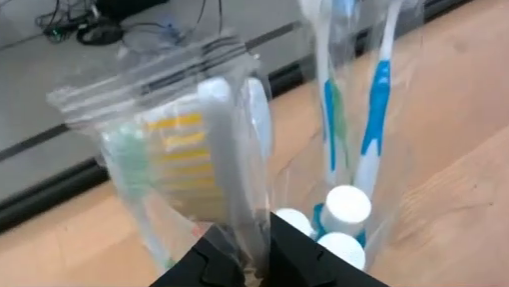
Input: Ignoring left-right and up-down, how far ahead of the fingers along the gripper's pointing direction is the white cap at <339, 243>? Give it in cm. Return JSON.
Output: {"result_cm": 3.3}
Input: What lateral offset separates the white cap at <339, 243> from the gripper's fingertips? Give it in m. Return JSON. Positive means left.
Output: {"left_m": -0.048}
